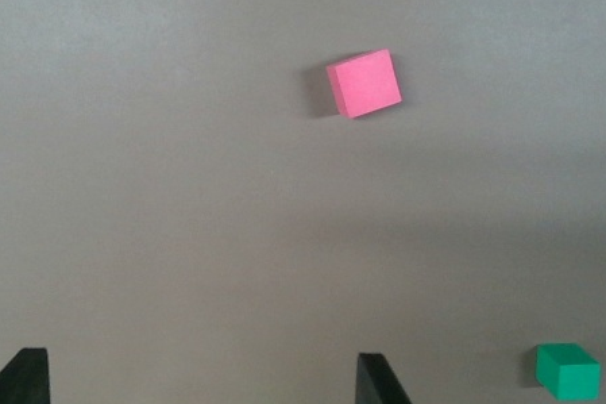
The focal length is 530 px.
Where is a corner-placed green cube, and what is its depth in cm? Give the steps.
Pixel: (566, 370)
Opposite edges: (568, 343), (568, 399)
Apparent size = 399 - 343 = 56 px
Real size: about 6.9 cm
Distance from the camera = focal length * real size / apparent size = 530 * 6.9 / 56 = 65.3 cm
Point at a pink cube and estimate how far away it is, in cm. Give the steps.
Pixel: (362, 80)
Opposite edges: (334, 92), (394, 75)
Apparent size = sqrt((394 - 334)^2 + (92 - 75)^2) = 62 px
Real size: about 6.5 cm
Distance from the camera = focal length * real size / apparent size = 530 * 6.5 / 62 = 55.6 cm
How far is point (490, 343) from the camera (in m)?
0.688
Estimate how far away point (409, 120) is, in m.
0.628
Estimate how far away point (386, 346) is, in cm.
69.1
